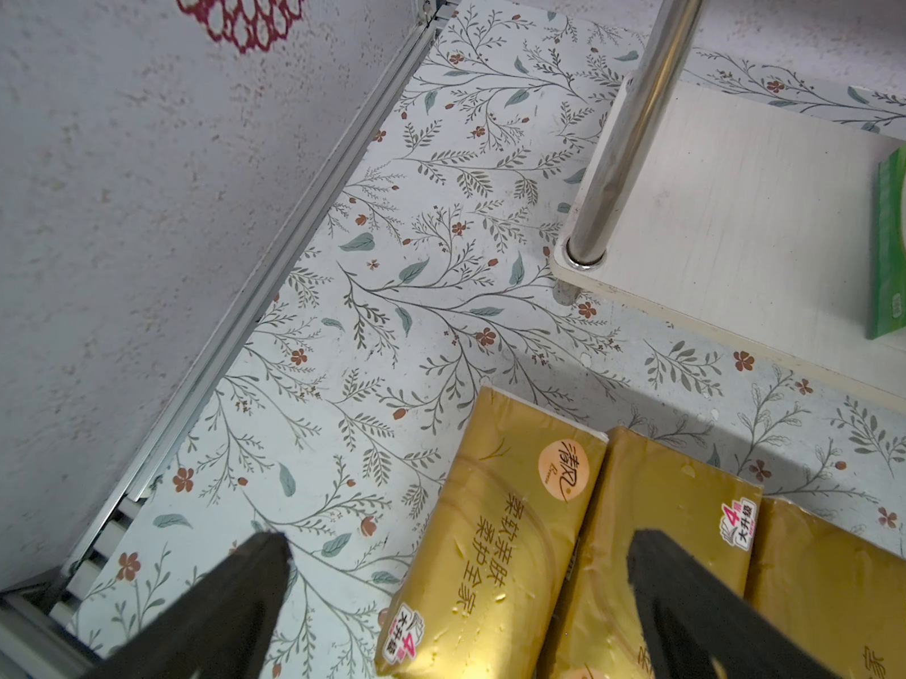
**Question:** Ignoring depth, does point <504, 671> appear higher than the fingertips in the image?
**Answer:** No.

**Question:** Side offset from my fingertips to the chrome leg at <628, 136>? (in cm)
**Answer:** Just about 7.5 centimetres to the right.

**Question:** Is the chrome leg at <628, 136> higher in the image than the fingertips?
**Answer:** Yes.

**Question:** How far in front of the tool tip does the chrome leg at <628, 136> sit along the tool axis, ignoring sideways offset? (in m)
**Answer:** Roughly 0.137 metres ahead of the tips.

